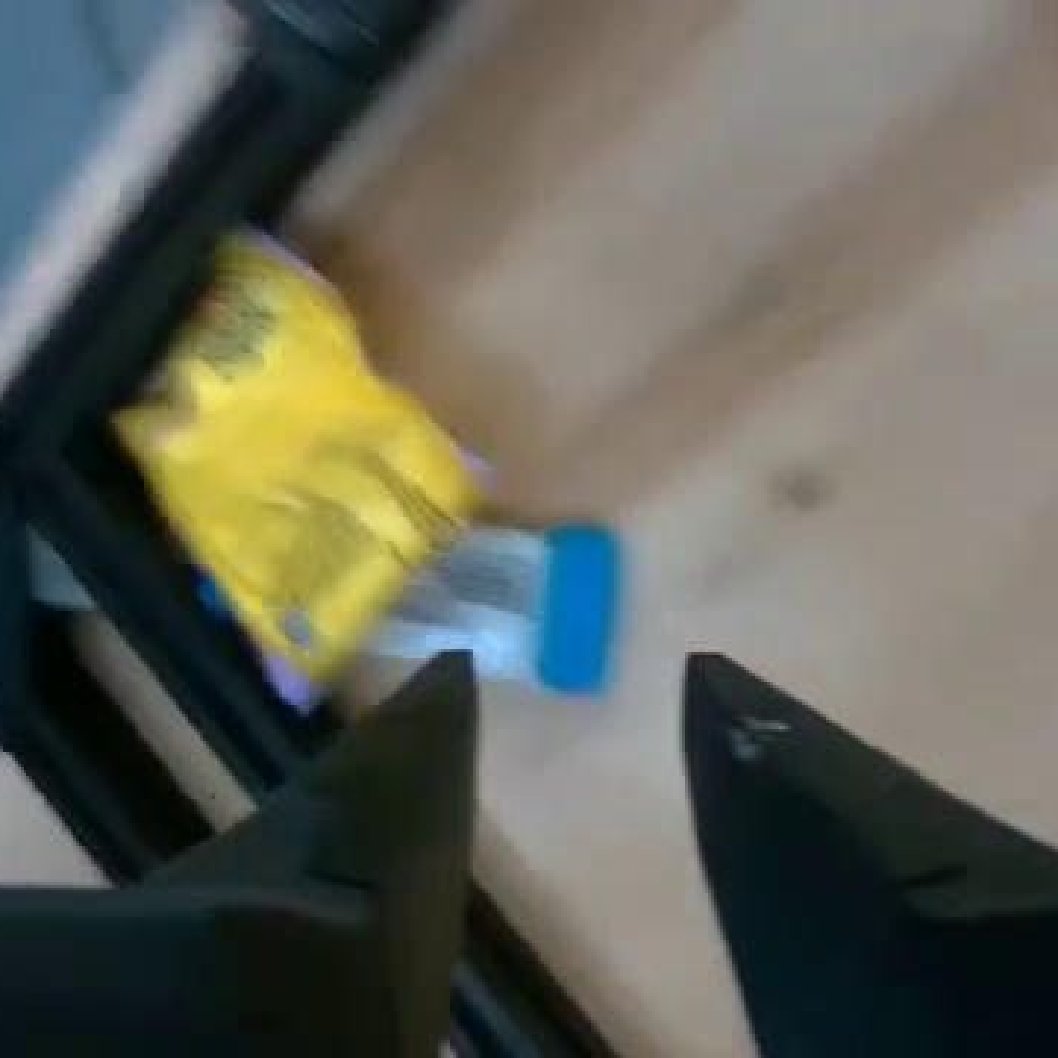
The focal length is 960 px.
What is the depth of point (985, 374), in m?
0.162
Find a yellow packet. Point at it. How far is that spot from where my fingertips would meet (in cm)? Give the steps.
Where the fingertips would meet: at (591, 703), depth ≈ 11.0 cm
Yellow packet: at (292, 483), depth ≈ 19.4 cm
Forward = object depth − fingertip depth = 19.4 − 11.0 = 8.4 cm
Right of the fingertips ≈ -5.3 cm
Down from the fingertips ≈ -3.0 cm
Distance = √(forward² + right² + down²) = √(8.4² + (-5.3)² + (-3.0)²) = 10.4 cm
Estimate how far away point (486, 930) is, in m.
0.218
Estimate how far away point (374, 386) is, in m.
0.184
